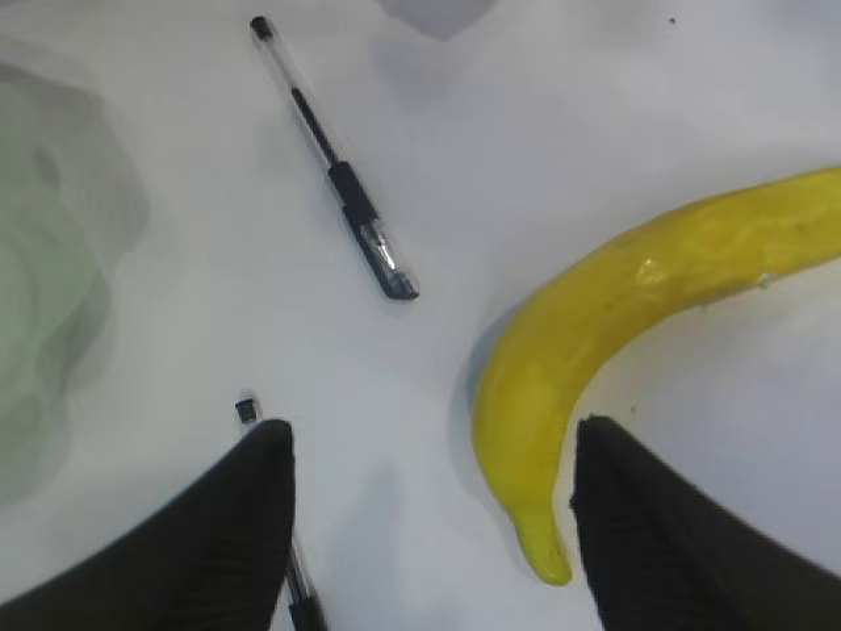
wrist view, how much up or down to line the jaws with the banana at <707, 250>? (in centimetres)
up 0.8
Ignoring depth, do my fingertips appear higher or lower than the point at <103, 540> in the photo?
higher
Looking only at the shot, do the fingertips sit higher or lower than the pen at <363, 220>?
lower
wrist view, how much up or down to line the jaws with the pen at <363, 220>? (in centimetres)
up 0.4
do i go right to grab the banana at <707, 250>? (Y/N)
Y
